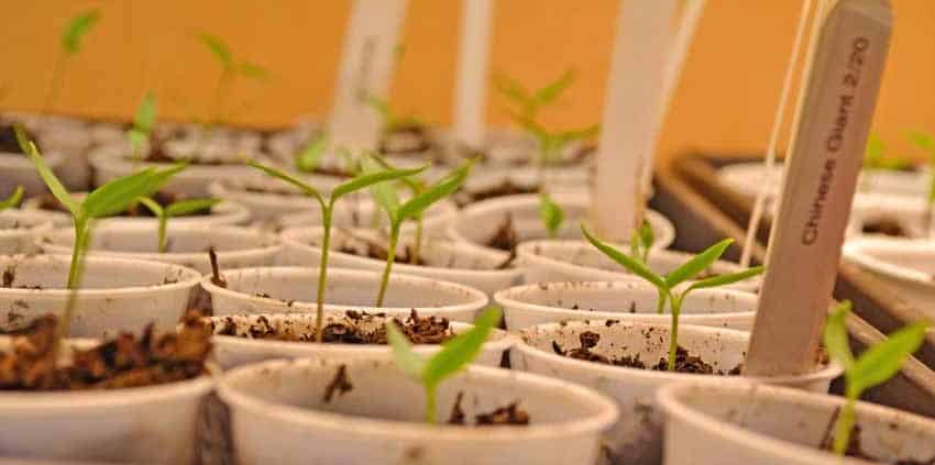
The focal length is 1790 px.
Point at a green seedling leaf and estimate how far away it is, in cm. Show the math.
Location: (372, 180)
Edges: (331, 191), (427, 166)
Apparent size = √((427 - 331)² + (191 - 166)²) = 99 px
Real size ≈ 2.2 cm
Depth = focal length · real size / apparent size = 1790 · 2.2 / 99 = 39.8 cm
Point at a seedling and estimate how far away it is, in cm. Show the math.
Location: (90, 211)
Edges: (55, 350), (99, 187)
Apparent size = √((99 - 55)² + (350 - 187)²) = 169 px
Real size ≈ 3.8 cm
Depth = focal length · real size / apparent size = 1790 · 3.8 / 169 = 40.2 cm
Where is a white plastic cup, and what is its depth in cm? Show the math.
Location: (332, 353)
Edges: (213, 338), (510, 346)
Apparent size = √((510 - 213)² + (346 - 338)²) = 297 px
Real size ≈ 6.7 cm
Depth = focal length · real size / apparent size = 1790 · 6.7 / 297 = 40.4 cm
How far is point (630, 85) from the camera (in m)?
0.576
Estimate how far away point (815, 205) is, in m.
0.399
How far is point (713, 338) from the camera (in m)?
0.458
